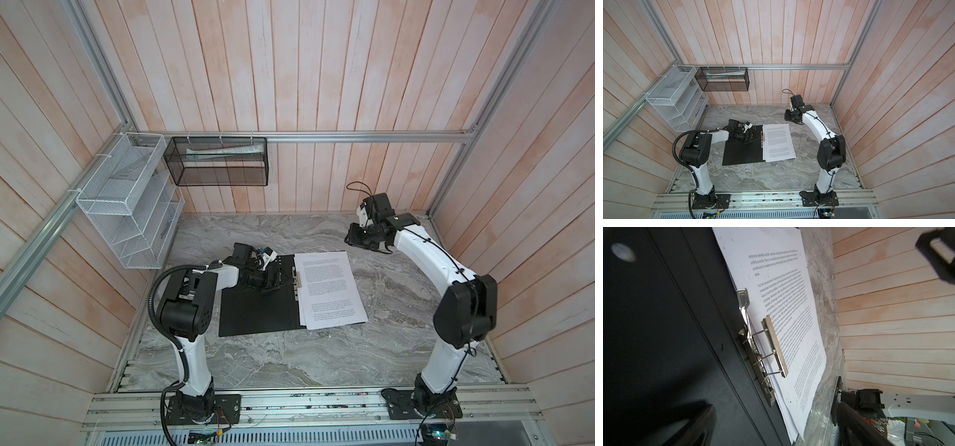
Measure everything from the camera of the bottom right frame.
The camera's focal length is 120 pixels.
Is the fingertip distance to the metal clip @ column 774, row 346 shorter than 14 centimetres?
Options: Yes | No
Yes
